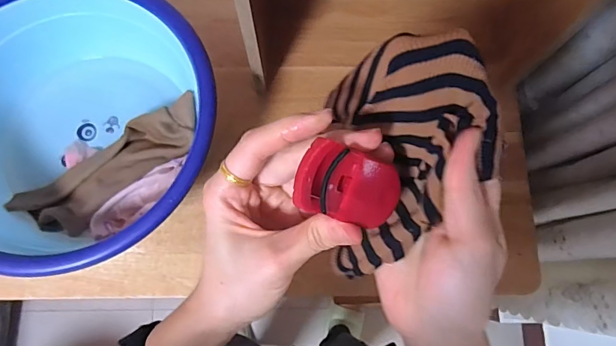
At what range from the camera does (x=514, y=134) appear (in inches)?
26.50

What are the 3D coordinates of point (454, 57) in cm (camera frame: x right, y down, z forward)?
(7.0, -5.5, 20.9)

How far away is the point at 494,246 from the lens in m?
0.217

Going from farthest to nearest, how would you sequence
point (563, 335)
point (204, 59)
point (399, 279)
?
point (563, 335)
point (204, 59)
point (399, 279)

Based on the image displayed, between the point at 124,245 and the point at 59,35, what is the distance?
355 mm

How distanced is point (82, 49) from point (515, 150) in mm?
682

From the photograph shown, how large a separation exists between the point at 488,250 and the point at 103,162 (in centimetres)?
57.4

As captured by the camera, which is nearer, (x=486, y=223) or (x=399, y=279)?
(x=486, y=223)

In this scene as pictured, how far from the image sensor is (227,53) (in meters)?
0.716

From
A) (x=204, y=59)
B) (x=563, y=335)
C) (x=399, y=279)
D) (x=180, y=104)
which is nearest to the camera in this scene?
(x=399, y=279)

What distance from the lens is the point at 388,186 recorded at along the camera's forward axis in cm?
22.7

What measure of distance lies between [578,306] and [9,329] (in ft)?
4.786

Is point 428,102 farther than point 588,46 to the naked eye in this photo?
No

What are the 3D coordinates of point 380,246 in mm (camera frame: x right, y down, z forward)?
(41, 42, 247)

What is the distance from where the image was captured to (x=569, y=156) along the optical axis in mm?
627

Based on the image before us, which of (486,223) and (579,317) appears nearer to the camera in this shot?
(486,223)

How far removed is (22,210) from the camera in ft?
2.069

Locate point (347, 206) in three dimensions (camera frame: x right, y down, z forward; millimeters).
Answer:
(20, 17, 219)

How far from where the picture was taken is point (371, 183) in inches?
8.75

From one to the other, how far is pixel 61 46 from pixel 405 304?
2.108 feet

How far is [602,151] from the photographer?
0.570m

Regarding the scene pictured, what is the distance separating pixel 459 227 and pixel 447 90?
0.068m

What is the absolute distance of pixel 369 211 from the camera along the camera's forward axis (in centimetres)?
22.5
